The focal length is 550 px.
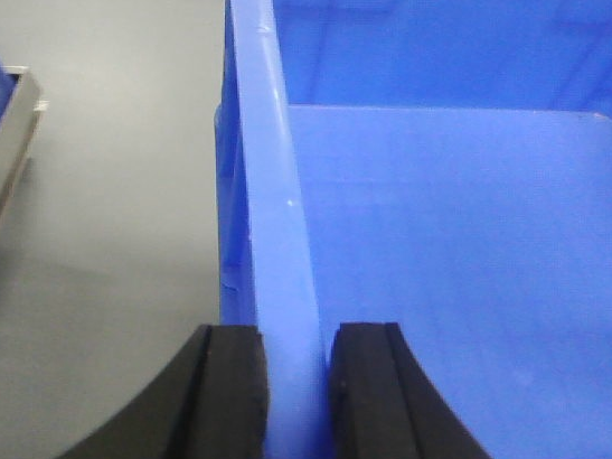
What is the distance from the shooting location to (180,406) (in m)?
0.086

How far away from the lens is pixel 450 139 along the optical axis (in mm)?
369

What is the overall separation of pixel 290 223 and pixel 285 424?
1.61 inches

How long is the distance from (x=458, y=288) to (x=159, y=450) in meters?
0.309

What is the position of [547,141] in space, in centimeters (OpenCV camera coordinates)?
(16.8, -6.1, 39.1)

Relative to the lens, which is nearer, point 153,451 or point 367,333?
point 153,451

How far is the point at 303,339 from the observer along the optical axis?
10.7 cm

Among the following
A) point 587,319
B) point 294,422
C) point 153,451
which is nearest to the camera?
point 153,451

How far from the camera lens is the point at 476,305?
1.161 feet

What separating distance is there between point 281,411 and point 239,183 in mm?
117

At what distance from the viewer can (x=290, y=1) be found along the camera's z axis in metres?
0.307

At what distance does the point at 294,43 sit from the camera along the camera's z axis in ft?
1.073

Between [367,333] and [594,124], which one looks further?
[594,124]

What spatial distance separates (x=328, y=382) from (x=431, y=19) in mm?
306

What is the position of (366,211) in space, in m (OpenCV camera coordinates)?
(0.041, -0.013, 0.381)

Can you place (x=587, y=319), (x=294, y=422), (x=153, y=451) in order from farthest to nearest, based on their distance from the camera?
(x=587, y=319) > (x=294, y=422) > (x=153, y=451)

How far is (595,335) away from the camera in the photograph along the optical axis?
0.331 metres

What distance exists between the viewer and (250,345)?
0.352ft

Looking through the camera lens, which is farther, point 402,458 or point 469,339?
point 469,339

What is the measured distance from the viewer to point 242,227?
0.794 ft

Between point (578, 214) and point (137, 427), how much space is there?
0.364 m

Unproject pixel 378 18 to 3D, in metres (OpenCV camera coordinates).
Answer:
(0.047, -0.136, 0.354)

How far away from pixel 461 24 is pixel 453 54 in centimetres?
2.0
